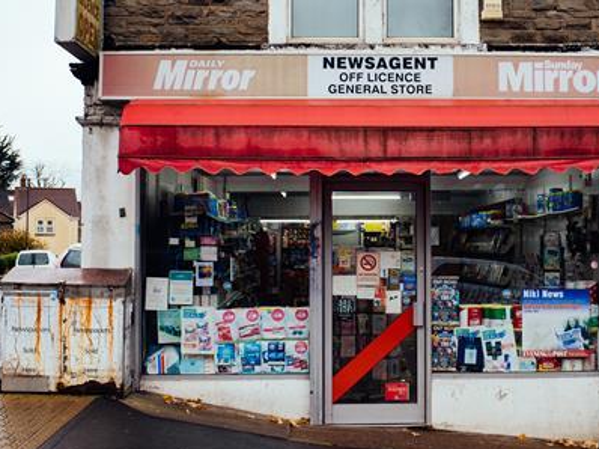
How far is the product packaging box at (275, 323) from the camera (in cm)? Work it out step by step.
Edges: (273, 307), (273, 339)
Actual span: about 31.9 cm
Apparent span = 339 - 307 = 32 px
Focal length: about 710 px
Depth = focal length * actual span / apparent span = 710 * 31.9 / 32 = 707.8 cm
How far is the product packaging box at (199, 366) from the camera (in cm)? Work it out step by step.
Edges: (179, 365), (215, 365)
Actual span: about 35.8 cm
Apparent span = 215 - 179 = 36 px
Depth = focal length * actual span / apparent span = 710 * 35.8 / 36 = 706.1 cm
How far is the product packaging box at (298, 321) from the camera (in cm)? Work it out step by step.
Edges: (297, 307), (297, 338)
Actual span: about 31.2 cm
Apparent span = 338 - 307 = 31 px
Depth = focal length * actual span / apparent span = 710 * 31.2 / 31 = 714.6 cm
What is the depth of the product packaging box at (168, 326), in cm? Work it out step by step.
Edges: (169, 309), (169, 344)
Actual span: about 34.9 cm
Apparent span = 344 - 309 = 35 px
Depth = focal length * actual span / apparent span = 710 * 34.9 / 35 = 708.0 cm
